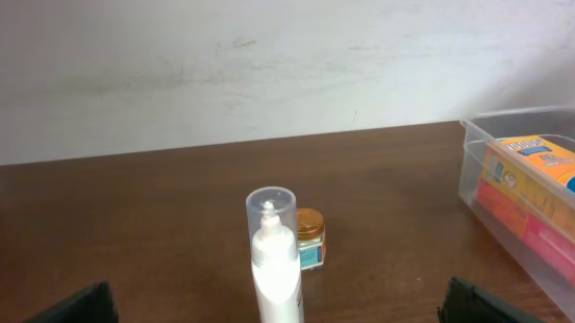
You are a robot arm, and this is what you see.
Prompt: After a top-bottom mirror of this image, would the part of the container seen at column 544, row 212 sit in the left or right half?
Response: right

Prompt: If the frame stays fixed, which way must the picture move to put the container seen at column 544, row 212 in the centre, left or right?
Response: left

